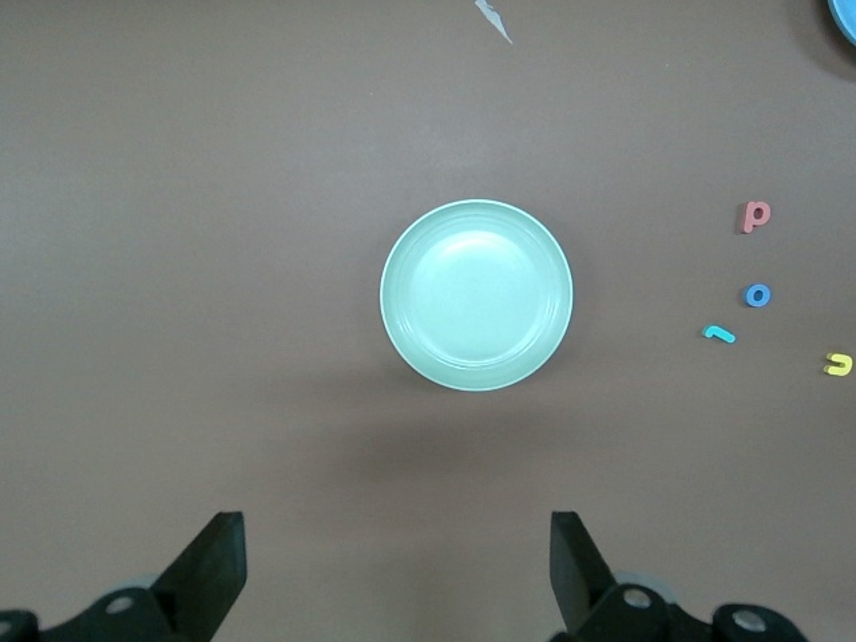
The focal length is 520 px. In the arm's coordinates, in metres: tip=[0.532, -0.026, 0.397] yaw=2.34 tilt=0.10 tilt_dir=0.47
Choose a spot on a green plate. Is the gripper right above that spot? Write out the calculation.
Green plate: at (476, 286)
Going straight down, the gripper lands at: (432, 318)
Error right in the picture ≈ 0.047 m
Error up in the picture ≈ 0.033 m
Picture right, in the arm's axes = (cos(yaw), sin(yaw)) = (cos(2.34), sin(2.34)) = (-0.696, 0.718)
Picture up, in the arm's axes = (-sin(yaw), cos(yaw)) = (-0.718, -0.696)
Move = error right * picture right + error up * picture up = 0.047 * (-0.696, 0.718) + 0.033 * (-0.718, -0.696) = (-0.056, 0.011) m
Target = tip + move = (0.532, -0.026) + (-0.056, 0.011) = (0.476, -0.015) m
Distance to move = sqrt((-0.056)^2 + 0.011^2) = 0.057 m
Lined up (within 0.02 m)? 0.057 >= 0.02, so no
